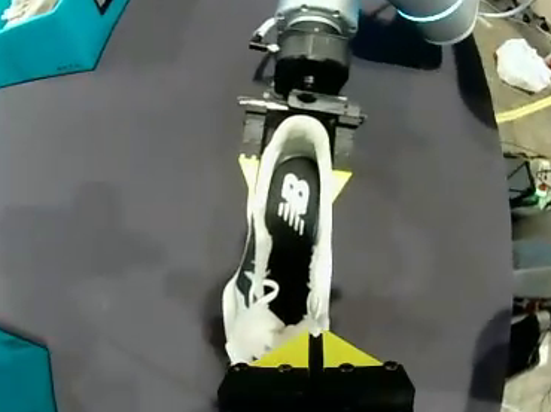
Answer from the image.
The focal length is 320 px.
1. Find the depth of the shoe @ <286, 228>. Give it in inches. A rough figure will do.
13 inches from the camera.
2. Please determine how far apart the shoe @ <286, 228> and the point at <547, 200> are. Give it in inches. A rough figure will do.
Roughly 41 inches in a straight line.
3. From the camera, how far is the point at <547, 200> in inches? A rough figure will do.
31 inches, roughly.
4. Farther one, the point at <317, 100> or the point at <261, 283>?
The point at <317, 100> is the farther one.
5. Which is nearer in depth, the point at <538, 29> or the point at <486, 139>?
The point at <486, 139> is closer.
6. Find the distance between the point at <167, 133> and the camera. Give it in inches. A rough figure will do.
15 inches or so.
7. Estimate depth: the point at <367, 113>. Give it in inches. A rough figure will do.
The depth is 16 inches.
8. Taking depth into account, what's the distance between the point at <486, 139> and the point at <167, 133> in inches? A rough figure will do.
About 18 inches apart.
